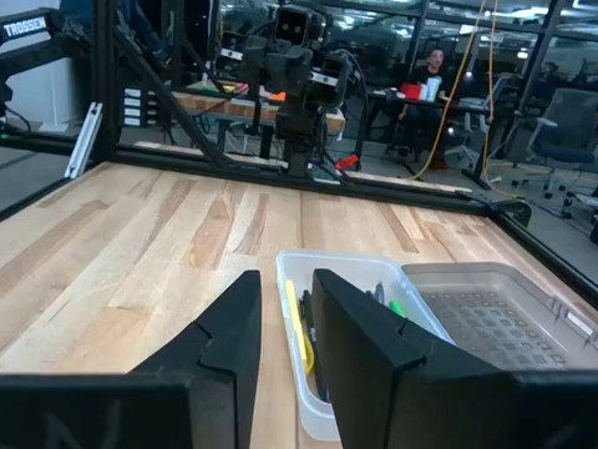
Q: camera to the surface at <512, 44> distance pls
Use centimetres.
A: 392.8 centimetres
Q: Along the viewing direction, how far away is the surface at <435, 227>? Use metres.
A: 0.687 metres
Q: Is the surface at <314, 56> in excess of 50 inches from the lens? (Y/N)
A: N
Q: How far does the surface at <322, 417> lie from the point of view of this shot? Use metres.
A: 0.274 metres
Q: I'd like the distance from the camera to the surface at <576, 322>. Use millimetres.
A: 399 millimetres
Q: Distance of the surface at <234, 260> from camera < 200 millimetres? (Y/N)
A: N
